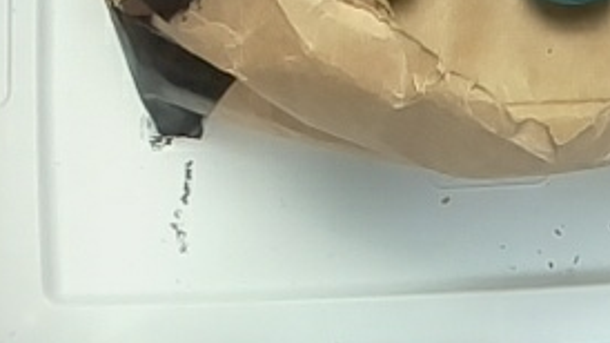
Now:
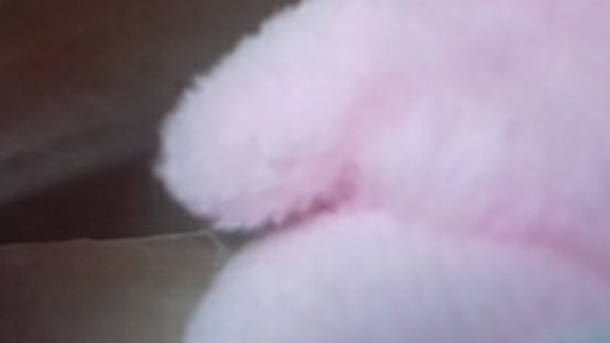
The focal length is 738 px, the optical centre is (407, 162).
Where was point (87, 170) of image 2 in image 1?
out of view
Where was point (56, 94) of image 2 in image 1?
out of view
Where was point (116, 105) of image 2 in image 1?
out of view
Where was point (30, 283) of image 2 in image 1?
out of view
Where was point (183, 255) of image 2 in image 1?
out of view
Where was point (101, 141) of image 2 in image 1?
out of view
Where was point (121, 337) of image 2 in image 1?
out of view
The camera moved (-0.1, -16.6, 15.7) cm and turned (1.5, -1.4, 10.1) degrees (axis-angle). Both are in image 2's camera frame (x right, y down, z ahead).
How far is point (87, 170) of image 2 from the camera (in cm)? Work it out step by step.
Match in image 1: out of view, so can't triangulate
Depth by eye ≈ 14.9 cm
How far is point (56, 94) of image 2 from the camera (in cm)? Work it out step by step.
Match in image 1: out of view, so can't triangulate
Depth by eye ≈ 13.6 cm
